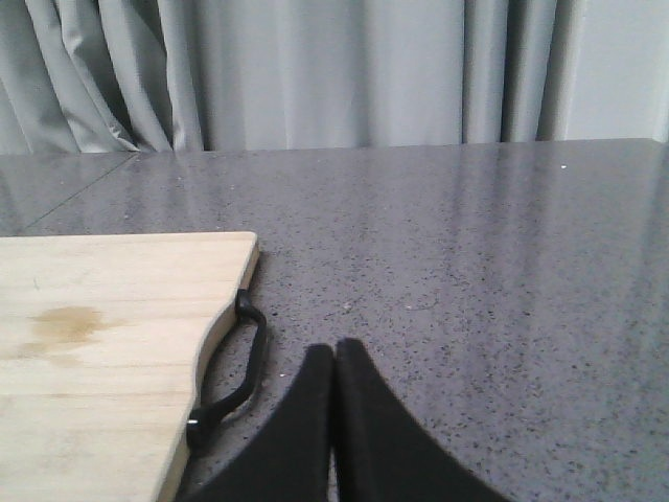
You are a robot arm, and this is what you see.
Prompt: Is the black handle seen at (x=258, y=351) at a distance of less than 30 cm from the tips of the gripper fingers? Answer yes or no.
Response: Yes.

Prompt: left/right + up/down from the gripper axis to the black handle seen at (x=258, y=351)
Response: Left by 3.9 cm, down by 7.2 cm.

